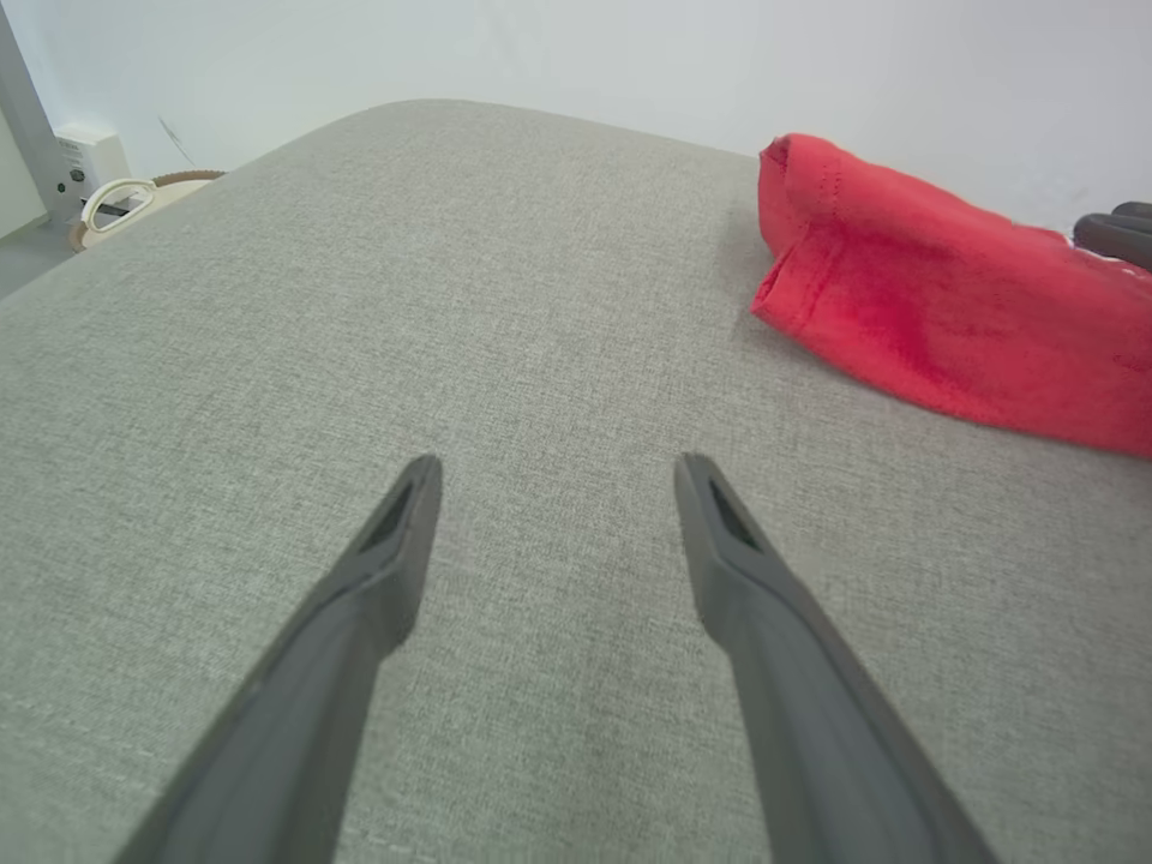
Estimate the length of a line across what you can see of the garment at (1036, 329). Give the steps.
Actual span: about 6.7 cm
Opposite edges: (998, 427), (1070, 244)
Apparent span = sqrt((1070 - 998)^2 + (427 - 244)^2) = 197 px
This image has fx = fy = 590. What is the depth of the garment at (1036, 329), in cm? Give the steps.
Distance = focal length * actual span / apparent span = 590 * 6.7 / 197 = 20.1 cm
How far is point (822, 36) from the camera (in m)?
0.488
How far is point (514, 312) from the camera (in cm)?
23.0
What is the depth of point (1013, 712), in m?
0.144
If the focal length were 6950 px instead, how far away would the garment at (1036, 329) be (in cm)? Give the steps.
Distance = focal length * actual span / apparent span = 6950 * 6.7 / 197 = 236.4 cm
